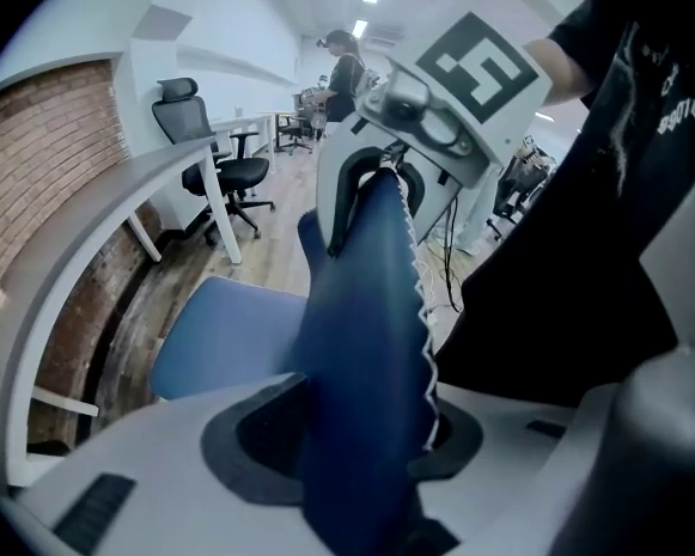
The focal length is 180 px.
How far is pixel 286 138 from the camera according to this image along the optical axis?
281.0cm

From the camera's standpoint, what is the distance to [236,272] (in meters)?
1.00

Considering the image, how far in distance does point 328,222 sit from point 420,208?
7.4 cm

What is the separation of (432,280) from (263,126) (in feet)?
10.79

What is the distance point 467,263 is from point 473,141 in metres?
1.57

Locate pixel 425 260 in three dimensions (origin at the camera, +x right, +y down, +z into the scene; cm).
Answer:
(58.9, -13.9, 131.2)

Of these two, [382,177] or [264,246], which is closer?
[382,177]

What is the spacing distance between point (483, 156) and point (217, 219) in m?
1.05

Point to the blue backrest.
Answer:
(364, 342)

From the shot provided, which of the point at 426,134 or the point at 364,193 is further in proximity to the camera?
the point at 364,193

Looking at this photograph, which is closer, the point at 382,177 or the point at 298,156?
the point at 382,177

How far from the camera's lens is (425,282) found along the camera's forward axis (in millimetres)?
1165

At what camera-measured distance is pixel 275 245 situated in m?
1.19

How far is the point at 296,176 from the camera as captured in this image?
198.9 centimetres

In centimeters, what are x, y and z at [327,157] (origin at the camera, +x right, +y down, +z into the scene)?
(-1.4, -9.1, 12.2)

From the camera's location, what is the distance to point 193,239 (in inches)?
43.61

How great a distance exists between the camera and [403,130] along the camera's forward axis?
109 mm

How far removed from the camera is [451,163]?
11.3 centimetres
